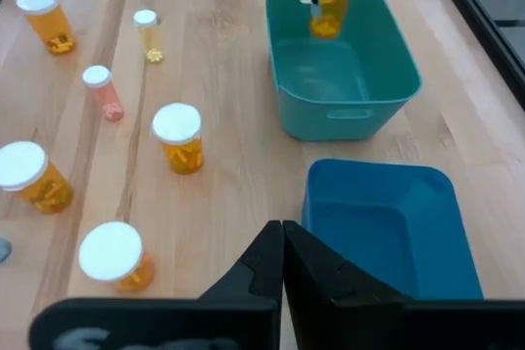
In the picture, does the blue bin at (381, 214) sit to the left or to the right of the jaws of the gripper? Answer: Right.
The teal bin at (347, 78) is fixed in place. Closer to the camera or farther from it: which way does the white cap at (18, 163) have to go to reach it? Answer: Farther.
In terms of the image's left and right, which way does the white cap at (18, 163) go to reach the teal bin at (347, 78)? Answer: Right.
